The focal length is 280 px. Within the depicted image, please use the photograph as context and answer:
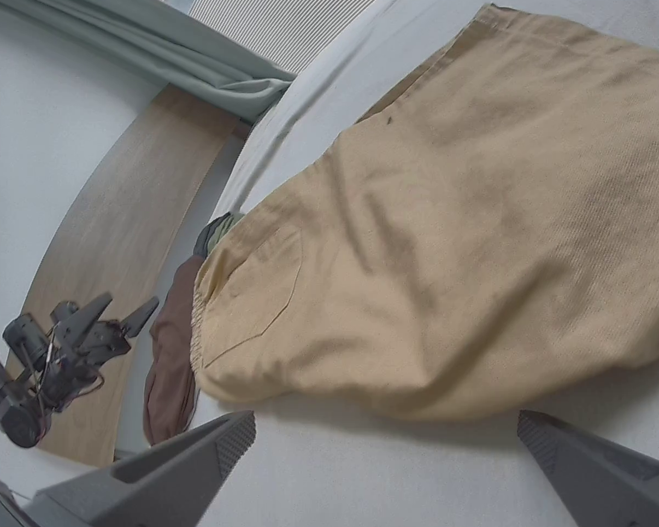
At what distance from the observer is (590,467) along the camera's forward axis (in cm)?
3.9

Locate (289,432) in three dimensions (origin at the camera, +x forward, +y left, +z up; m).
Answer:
(0.183, 0.032, -0.118)

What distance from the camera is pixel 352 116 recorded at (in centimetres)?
32.2

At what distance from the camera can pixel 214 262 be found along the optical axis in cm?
35.5

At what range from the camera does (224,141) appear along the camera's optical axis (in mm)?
1235

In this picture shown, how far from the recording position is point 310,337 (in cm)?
15.1

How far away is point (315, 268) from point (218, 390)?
0.16m

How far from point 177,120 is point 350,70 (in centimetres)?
102.7

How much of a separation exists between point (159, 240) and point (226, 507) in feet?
3.08

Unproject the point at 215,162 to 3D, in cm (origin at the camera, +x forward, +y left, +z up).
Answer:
(119.2, 50.8, 43.4)

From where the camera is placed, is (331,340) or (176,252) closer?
(331,340)

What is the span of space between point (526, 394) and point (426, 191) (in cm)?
11.5

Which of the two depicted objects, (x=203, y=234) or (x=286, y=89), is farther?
(x=286, y=89)

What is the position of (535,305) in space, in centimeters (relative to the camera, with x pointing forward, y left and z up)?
(7.1, -6.2, -1.3)

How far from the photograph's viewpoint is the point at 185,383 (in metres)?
0.40

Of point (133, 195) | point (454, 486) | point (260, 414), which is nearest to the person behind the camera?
point (454, 486)

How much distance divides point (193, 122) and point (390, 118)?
49.85 inches

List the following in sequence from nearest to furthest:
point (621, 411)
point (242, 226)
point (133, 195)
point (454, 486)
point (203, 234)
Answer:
point (621, 411)
point (454, 486)
point (242, 226)
point (203, 234)
point (133, 195)

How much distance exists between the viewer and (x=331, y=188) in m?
0.24

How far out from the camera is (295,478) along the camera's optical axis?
0.16 metres

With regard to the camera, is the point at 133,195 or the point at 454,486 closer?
the point at 454,486

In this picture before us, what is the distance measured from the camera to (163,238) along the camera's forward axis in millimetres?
968

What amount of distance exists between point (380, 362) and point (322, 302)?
0.07 metres
